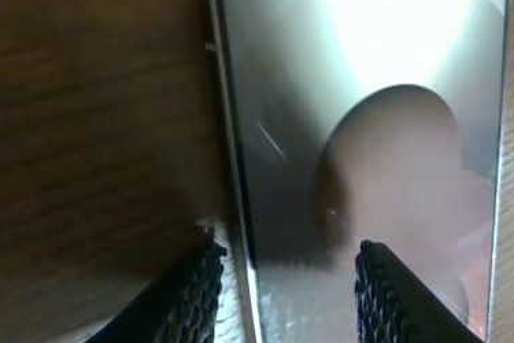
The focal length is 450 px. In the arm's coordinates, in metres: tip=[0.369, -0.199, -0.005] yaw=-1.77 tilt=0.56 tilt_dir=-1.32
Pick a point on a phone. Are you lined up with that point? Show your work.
Phone: pixel (359, 47)
Where the gripper would land: (270, 256)
Gap right in the picture: about 0.021 m
Gap up in the picture: about 0.046 m
Picture right, in the arm's axes = (cos(yaw), sin(yaw)) = (cos(-1.77), sin(-1.77)) = (-0.198, -0.980)
Picture up, in the arm's axes = (-sin(yaw), cos(yaw)) = (0.980, -0.198)
Move = gap right * picture right + gap up * picture up = 0.021 * (-0.198, -0.980) + 0.046 * (0.980, -0.198) = (0.041, -0.030) m
Goal = tip + move = (0.369, -0.199) + (0.041, -0.030) = (0.410, -0.229) m
Length of the move = sqrt(0.041^2 + (-0.030)^2) = 0.051 m
Lined up (within 0.02 m)? 0.051 >= 0.02, so no
